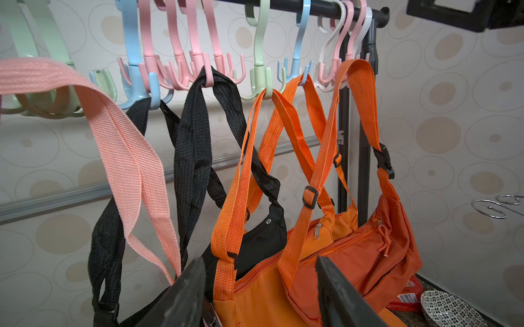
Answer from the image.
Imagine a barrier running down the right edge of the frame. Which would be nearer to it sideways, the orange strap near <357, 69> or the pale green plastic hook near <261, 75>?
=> The orange strap.
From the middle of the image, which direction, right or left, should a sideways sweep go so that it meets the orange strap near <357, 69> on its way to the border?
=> Right.
